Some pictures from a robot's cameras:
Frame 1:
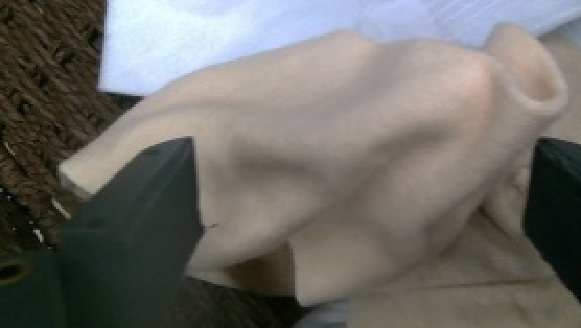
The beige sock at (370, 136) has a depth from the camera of 96 mm.
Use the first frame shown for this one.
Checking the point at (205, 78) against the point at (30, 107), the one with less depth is the point at (205, 78).
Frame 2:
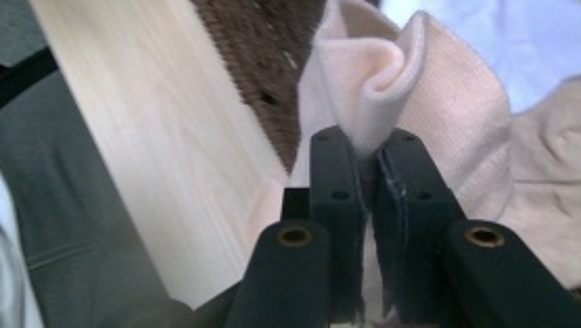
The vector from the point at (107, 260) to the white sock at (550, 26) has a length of 456 mm.
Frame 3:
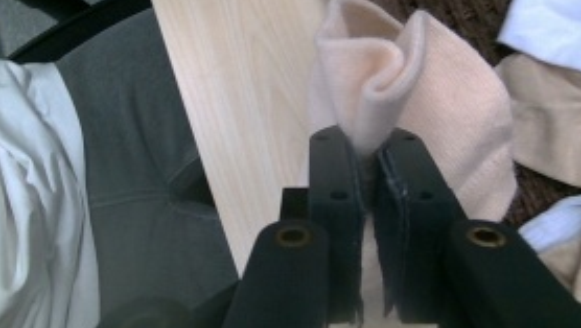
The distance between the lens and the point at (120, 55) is 462 mm.
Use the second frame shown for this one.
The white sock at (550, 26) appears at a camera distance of 264 mm.
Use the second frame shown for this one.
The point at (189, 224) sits 355 mm from the camera.
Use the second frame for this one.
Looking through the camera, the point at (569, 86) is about 259 mm away.
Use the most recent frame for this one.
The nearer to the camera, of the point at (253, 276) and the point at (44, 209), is the point at (253, 276).
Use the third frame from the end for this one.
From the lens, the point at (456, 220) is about 109 mm away.
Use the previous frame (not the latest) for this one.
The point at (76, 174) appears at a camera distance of 483 mm.
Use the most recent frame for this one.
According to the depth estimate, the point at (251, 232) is 327 mm from the camera.
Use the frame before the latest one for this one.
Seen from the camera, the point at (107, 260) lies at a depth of 492 mm.
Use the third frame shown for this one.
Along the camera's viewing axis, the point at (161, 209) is 473 mm out.
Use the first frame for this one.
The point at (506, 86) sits 86 mm from the camera.
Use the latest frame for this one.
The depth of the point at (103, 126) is 460 mm.
